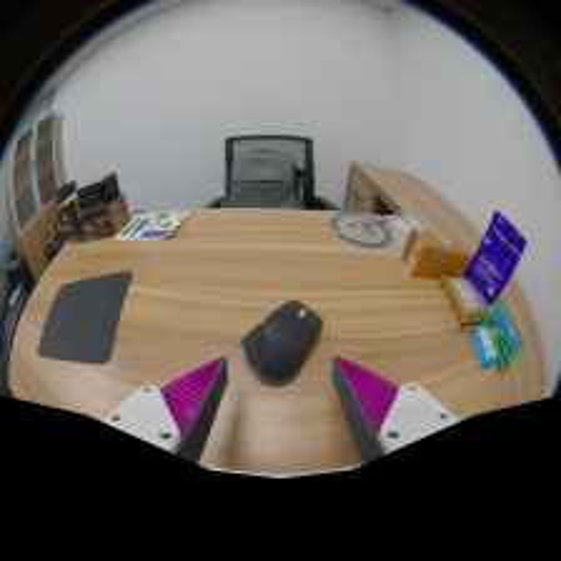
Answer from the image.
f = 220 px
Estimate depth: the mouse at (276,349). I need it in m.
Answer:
That's 0.233 meters.
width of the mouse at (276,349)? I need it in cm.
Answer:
6.4 centimeters
